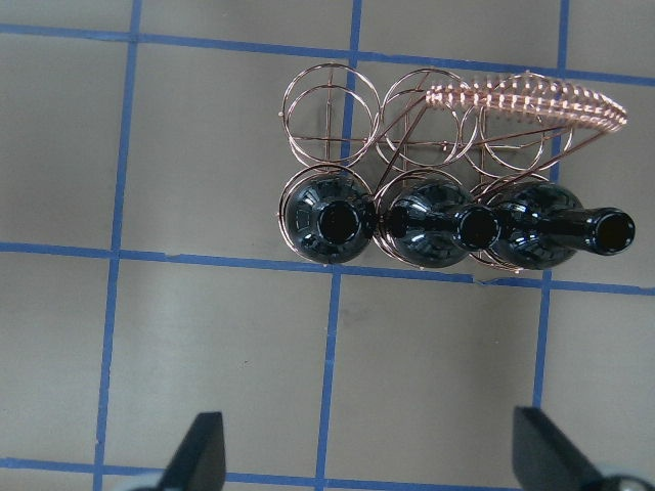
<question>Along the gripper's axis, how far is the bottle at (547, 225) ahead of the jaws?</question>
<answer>Approx. 0.185 meters.</answer>
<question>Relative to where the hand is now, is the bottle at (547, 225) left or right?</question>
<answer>Right.</answer>
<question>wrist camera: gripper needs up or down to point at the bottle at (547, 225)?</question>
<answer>Up.</answer>
